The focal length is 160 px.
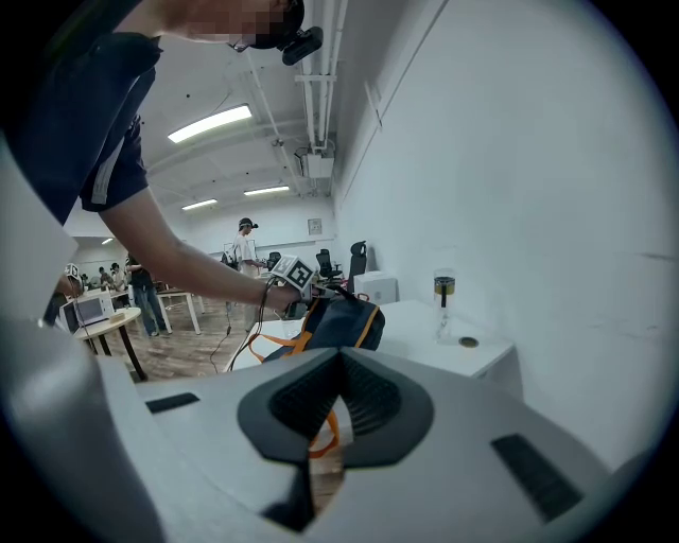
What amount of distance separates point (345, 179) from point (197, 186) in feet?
13.827

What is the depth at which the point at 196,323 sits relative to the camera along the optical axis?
1.994m

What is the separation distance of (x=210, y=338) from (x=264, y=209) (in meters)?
3.959

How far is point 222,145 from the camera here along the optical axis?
2155mm

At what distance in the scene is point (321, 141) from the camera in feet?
6.658

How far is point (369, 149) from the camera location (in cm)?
136.4

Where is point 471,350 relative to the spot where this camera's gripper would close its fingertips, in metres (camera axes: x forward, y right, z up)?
(0.254, 0.415, -0.199)

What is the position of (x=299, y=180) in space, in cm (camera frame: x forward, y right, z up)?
(395.5, -100.1, 235.9)

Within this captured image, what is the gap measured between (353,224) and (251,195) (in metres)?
3.749

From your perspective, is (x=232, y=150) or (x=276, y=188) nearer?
(x=232, y=150)

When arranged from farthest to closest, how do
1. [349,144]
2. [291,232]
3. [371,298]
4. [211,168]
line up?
1. [291,232]
2. [211,168]
3. [349,144]
4. [371,298]

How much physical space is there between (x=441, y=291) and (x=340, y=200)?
3.490m

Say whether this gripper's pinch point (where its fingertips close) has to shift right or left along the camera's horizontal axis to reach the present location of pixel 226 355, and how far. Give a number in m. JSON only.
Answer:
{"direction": "left", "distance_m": 1.304}

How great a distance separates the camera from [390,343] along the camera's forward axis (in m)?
0.493

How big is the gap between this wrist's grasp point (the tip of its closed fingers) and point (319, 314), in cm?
37.9

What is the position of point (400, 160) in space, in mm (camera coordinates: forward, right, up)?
(892, 423, 706)

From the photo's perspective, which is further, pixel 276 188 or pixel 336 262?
pixel 336 262

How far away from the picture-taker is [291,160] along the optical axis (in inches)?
123.33

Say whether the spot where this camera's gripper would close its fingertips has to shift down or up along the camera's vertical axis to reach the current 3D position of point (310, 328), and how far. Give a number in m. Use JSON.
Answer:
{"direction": "down", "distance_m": 0.133}

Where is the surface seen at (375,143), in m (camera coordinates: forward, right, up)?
(1.213, 0.352, 1.130)

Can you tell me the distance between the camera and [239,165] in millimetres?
3051

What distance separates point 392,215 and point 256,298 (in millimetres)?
1128

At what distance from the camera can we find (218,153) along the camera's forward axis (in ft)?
7.866

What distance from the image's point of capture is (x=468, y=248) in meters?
0.516

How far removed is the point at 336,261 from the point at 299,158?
3185 mm

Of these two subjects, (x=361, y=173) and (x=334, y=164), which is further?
(x=334, y=164)

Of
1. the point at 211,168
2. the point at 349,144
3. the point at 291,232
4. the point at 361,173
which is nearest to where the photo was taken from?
the point at 361,173
